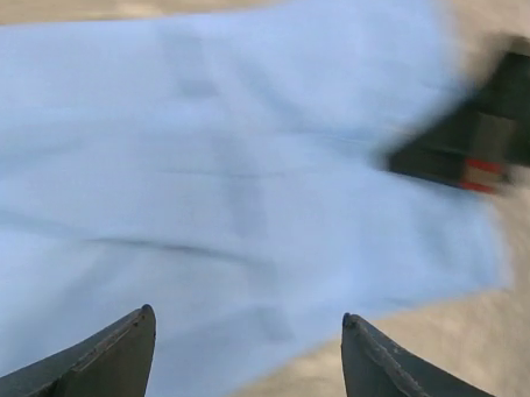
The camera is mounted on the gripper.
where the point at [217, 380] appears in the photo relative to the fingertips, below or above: Below.
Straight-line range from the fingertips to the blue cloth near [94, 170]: 19.2 cm.
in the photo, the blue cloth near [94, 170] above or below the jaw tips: Above.
